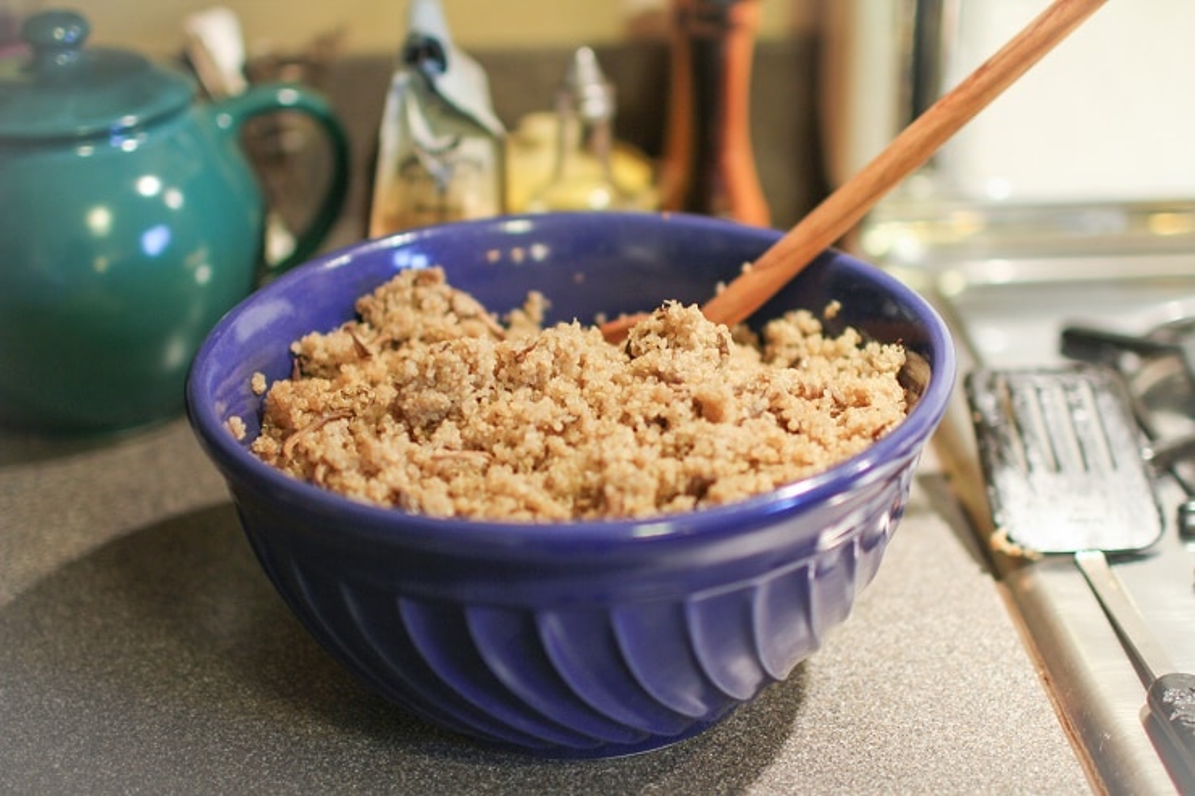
The blue ceramic bowl seen at (569, 582) and the teapot handle seen at (333, 134) differ in depth, and the closer of them is the blue ceramic bowl.
Pixel (115, 207) and pixel (658, 548) differ in depth, and the closer of them is pixel (658, 548).
Along the camera's viewing axis, pixel (735, 8) is 933 millimetres out.
In this image, the depth of pixel (701, 28) is roughly 939 millimetres.
